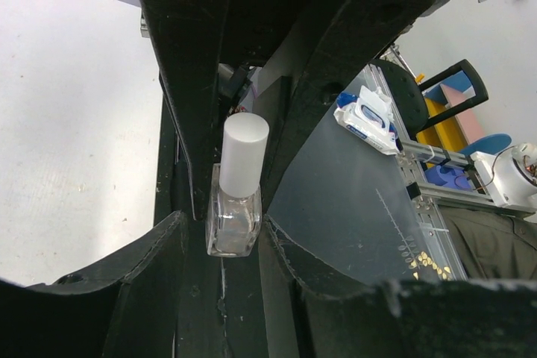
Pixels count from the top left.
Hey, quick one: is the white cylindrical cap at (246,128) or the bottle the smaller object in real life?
the white cylindrical cap
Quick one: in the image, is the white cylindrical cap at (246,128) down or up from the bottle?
up
